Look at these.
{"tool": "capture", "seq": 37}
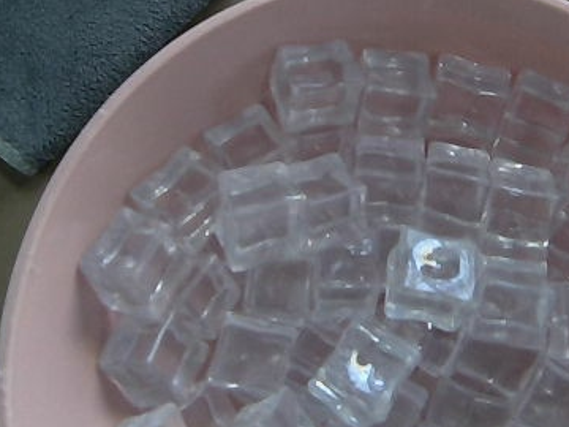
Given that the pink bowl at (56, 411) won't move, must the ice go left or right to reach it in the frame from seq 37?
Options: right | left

left

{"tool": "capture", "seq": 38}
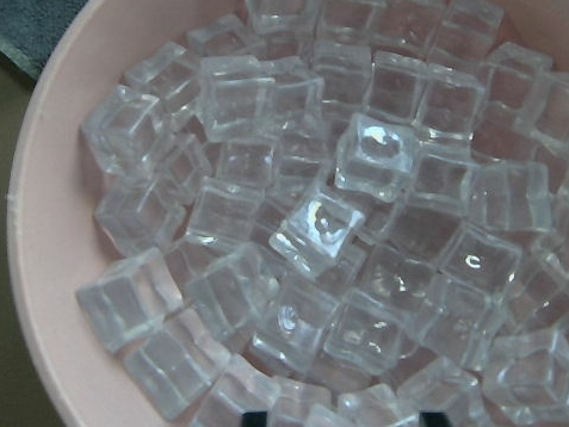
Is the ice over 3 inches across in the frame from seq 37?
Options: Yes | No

No

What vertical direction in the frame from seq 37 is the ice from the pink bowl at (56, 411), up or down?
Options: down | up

up

